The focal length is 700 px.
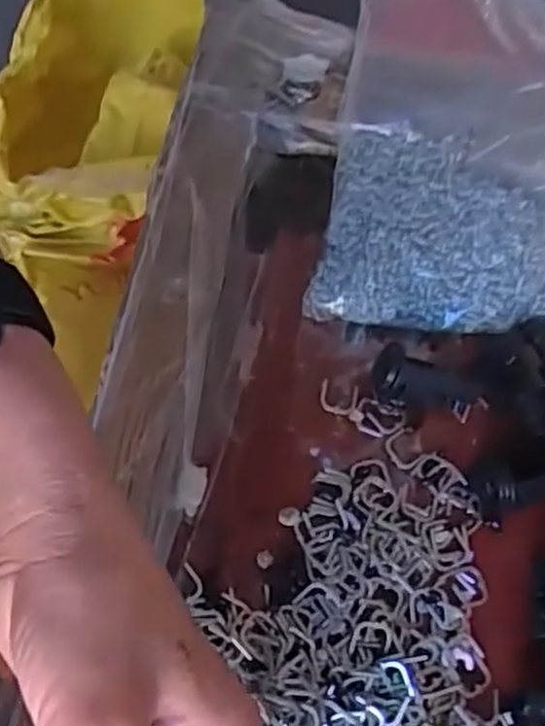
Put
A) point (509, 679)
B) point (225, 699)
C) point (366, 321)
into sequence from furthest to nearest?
point (366, 321), point (509, 679), point (225, 699)

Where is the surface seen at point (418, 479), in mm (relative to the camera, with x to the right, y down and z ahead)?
(71, 58, 346)

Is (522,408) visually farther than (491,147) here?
No

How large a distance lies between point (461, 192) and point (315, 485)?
17.8 centimetres

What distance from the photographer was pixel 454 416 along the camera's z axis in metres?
0.369

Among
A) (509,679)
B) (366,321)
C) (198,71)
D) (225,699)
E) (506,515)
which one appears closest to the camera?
(225,699)

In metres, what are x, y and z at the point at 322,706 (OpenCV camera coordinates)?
(0.021, 0.139, 0.271)

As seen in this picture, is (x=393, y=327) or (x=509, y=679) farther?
(x=393, y=327)

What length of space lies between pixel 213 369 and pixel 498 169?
0.617ft

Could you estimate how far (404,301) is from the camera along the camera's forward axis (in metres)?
0.372

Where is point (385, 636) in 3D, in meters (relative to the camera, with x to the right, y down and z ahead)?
(0.050, 0.121, 0.302)

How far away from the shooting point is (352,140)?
40.3 centimetres

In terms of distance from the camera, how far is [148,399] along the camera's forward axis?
0.316m

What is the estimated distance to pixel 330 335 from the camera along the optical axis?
37.4 centimetres

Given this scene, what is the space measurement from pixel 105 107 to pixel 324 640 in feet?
3.085

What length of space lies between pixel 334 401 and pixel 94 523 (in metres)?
0.202

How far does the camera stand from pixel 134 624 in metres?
0.159

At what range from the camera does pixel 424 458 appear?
349 millimetres

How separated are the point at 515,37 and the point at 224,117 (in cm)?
15.3

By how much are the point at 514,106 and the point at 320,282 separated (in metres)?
0.137

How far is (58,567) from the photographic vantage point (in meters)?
0.162

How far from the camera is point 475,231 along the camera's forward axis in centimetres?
38.6

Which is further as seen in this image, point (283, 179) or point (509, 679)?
point (283, 179)
